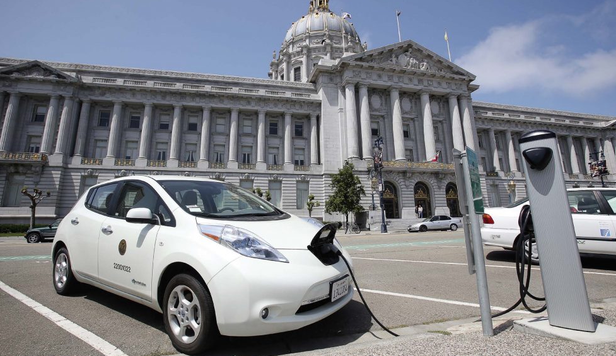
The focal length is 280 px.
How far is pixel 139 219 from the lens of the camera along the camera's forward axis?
303 centimetres

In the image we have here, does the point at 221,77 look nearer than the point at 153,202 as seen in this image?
No

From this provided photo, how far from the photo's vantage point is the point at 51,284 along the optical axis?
512 centimetres

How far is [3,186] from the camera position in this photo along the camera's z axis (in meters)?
27.8

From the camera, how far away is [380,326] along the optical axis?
297 centimetres

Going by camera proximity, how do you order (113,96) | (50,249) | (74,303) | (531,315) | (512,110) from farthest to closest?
(512,110)
(113,96)
(50,249)
(74,303)
(531,315)

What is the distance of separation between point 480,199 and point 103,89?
40.2 m

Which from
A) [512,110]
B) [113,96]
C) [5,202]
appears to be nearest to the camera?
[5,202]

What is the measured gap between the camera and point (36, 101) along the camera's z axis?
31517 mm

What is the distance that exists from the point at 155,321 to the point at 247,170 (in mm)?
30492

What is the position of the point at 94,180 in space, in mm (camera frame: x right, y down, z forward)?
(-22680, 258, 30523)

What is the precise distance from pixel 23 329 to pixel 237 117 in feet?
110

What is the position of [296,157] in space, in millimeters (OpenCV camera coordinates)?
(-1507, -2646, 36031)

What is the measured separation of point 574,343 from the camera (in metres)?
2.05

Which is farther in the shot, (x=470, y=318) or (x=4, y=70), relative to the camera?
(x=4, y=70)

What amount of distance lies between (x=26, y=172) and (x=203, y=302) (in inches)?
1476

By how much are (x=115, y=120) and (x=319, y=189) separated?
24313mm

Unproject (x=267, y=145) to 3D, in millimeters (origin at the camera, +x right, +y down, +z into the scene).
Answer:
(-5124, -4119, 35712)

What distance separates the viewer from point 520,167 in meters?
42.5

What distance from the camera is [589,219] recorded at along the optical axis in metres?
5.86

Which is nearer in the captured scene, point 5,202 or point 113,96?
point 5,202

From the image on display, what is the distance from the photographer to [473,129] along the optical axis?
1499 inches

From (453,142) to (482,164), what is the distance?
23.4 ft
